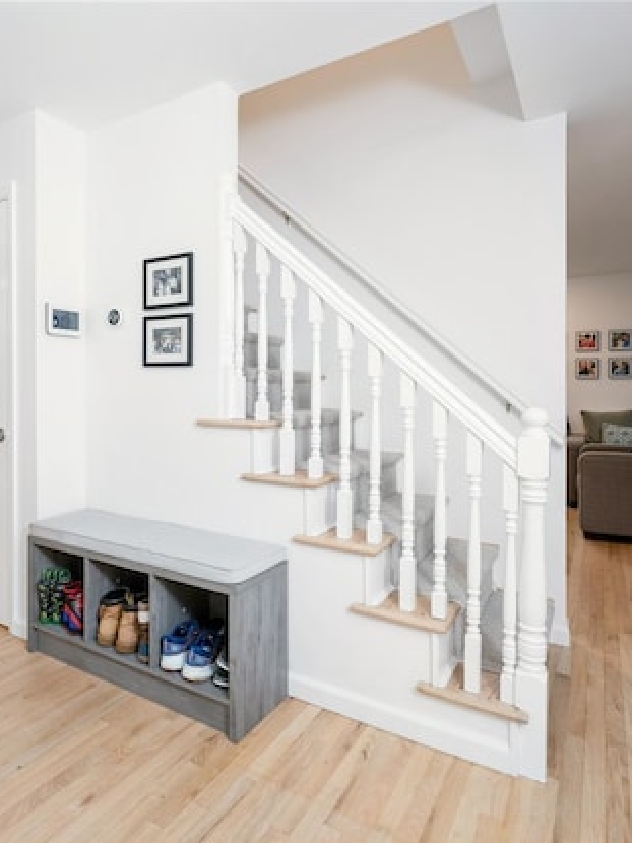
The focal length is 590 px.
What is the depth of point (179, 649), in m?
2.129
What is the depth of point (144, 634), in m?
2.285
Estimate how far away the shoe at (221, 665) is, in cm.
204.6
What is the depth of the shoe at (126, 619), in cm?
227.0
